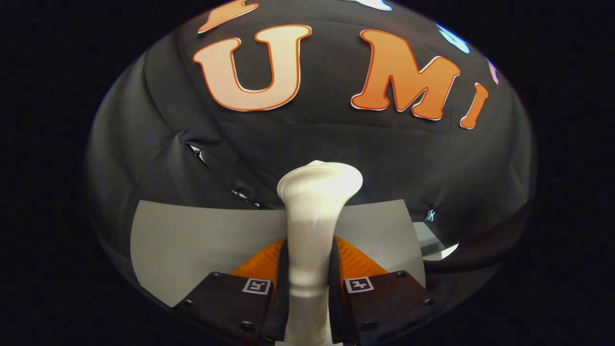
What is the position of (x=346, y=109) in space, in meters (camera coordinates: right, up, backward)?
(0.102, 0.227, -0.400)

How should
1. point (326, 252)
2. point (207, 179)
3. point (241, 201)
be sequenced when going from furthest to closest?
point (241, 201) → point (207, 179) → point (326, 252)

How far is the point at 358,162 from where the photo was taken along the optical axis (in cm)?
53.6

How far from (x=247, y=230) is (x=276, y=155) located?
0.40m

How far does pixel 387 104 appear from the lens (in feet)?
1.17

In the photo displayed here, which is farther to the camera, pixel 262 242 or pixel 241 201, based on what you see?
pixel 241 201

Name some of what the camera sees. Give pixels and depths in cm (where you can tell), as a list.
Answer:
- grey table [192,240]: 18.4 cm
- white steamer [314,216]

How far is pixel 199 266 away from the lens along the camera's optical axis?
0.506 feet

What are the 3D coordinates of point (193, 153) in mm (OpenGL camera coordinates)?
(-555, 140, -584)

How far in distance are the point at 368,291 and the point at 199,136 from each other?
30.00 inches

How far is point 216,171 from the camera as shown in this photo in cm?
65.0

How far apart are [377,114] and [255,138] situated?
40.9 cm

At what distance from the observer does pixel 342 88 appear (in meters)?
0.35

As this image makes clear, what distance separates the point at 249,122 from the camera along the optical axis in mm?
466

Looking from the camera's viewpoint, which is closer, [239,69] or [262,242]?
[262,242]

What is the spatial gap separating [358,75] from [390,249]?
0.44 metres

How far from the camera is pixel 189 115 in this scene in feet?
1.45

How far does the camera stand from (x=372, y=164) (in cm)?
53.5
